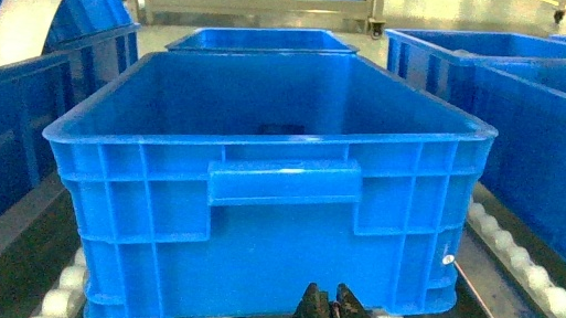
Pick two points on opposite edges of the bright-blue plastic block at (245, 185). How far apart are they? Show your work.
True size ≈ 29.0 cm
Edges: (72, 196), (480, 171)
Apparent size = √((480 − 72)² + (196 − 171)²) = 409 px
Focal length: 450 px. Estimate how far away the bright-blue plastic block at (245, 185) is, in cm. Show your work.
Distance from the camera = focal length × true size ÷ apparent size = 450 × 29.0 ÷ 409 = 31.9 cm
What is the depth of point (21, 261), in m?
0.445
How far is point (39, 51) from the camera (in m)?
0.590
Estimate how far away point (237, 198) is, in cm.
29.4
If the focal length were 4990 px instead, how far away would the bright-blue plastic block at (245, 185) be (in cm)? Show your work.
Distance from the camera = focal length × true size ÷ apparent size = 4990 × 29.0 ÷ 409 = 353.8 cm
